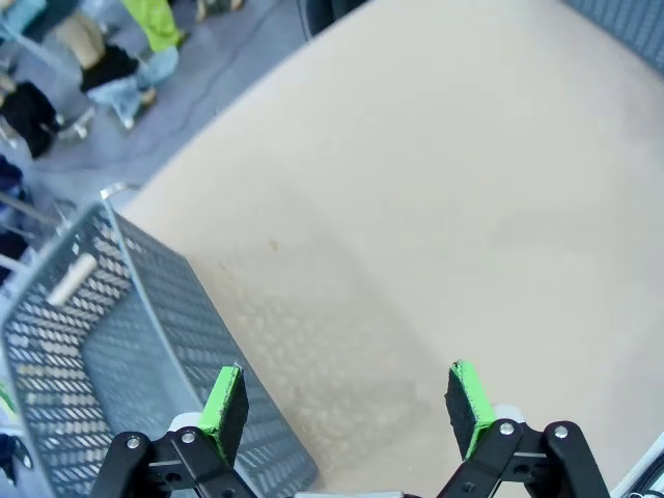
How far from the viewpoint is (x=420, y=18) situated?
1.329ft

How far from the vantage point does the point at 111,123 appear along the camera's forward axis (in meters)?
1.85

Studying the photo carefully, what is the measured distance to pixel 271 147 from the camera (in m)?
0.40

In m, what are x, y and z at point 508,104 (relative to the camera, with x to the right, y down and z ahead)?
(0.185, -0.154, 0.346)

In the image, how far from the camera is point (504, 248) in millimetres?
311

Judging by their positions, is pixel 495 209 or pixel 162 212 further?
pixel 162 212

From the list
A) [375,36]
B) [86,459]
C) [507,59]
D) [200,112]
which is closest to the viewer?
[86,459]

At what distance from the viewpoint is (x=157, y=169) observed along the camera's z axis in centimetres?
161.7

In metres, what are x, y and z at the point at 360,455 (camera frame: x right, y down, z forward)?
(0.024, 0.178, 0.293)

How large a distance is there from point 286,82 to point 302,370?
0.33 m

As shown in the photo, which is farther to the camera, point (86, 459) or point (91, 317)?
point (91, 317)

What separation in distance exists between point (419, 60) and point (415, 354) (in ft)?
1.04

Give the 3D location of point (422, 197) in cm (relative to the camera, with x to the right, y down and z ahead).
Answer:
(8.4, -4.9, 34.3)

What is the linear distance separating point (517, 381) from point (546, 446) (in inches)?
9.05

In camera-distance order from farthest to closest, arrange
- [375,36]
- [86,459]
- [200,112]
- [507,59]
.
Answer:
[200,112] > [375,36] > [507,59] > [86,459]

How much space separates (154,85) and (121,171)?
21.62 inches

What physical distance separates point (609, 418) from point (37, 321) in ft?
1.91

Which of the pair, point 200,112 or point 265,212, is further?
point 200,112

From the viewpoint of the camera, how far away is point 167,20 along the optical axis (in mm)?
1713

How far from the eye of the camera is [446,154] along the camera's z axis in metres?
0.35

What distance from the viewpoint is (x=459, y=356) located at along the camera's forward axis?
0.30 metres

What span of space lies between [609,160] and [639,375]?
21.3cm

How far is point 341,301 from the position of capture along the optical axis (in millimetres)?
336
